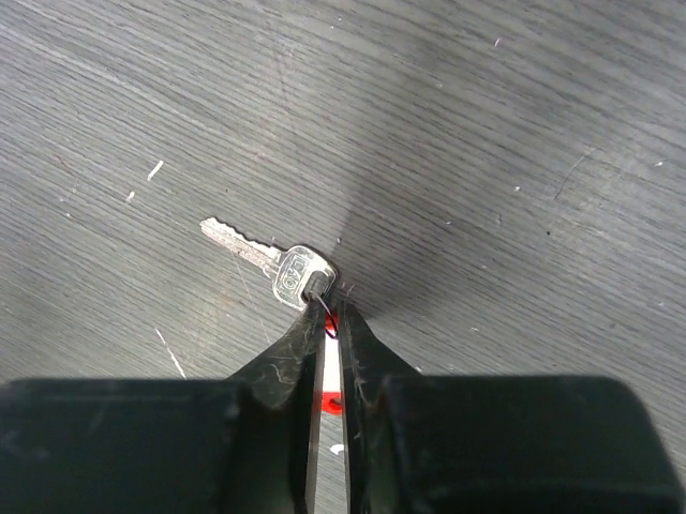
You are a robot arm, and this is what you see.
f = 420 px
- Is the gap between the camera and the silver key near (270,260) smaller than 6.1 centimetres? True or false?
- false
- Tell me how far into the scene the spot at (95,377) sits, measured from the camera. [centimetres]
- 21.8 centimetres
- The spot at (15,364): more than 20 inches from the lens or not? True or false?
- false
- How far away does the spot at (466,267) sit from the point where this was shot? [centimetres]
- 13.1 centimetres
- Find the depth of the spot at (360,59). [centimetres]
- 11.2 centimetres
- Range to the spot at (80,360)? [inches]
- 8.4 inches
